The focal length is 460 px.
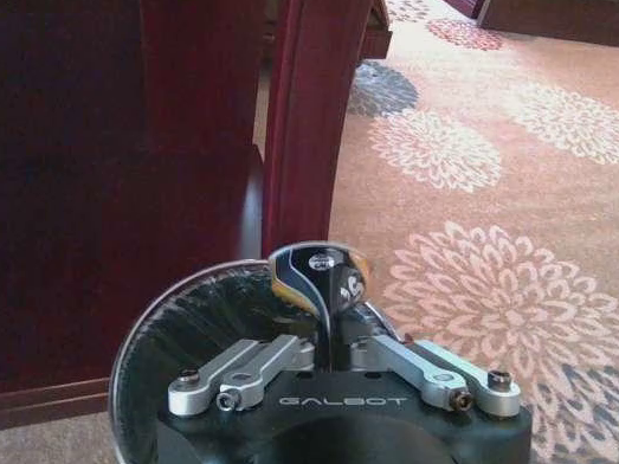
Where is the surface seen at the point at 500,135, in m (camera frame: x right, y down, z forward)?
(0.499, -0.253, 1.205)

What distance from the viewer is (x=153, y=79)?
72.2cm

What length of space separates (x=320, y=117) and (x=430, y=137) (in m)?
0.786

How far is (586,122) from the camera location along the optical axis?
4.427 ft

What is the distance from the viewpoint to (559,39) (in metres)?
1.857

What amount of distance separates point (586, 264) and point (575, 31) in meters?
1.395

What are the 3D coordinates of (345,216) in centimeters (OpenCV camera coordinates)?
(6.8, -3.1, 88.5)

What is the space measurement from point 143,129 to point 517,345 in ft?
2.299

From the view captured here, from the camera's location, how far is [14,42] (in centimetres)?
62.9

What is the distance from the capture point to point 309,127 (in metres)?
0.422

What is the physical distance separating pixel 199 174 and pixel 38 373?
39.5cm

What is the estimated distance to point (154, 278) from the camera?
618mm

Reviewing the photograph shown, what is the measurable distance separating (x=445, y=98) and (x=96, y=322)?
1105mm

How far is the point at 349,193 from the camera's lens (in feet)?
3.068

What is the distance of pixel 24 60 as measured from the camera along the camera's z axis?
64.7 centimetres

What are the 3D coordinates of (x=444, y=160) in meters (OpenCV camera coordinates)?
(0.315, -0.167, 1.077)

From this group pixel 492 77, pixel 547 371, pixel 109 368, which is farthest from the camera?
pixel 492 77

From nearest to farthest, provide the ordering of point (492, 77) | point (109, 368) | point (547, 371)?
point (109, 368)
point (547, 371)
point (492, 77)

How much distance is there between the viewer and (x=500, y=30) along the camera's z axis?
181.1cm

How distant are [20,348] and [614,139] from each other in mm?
1483

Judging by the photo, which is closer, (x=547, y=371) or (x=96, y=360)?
(x=96, y=360)

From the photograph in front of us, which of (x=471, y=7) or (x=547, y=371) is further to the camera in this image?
(x=471, y=7)

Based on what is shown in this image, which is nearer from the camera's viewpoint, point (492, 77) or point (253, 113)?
point (253, 113)
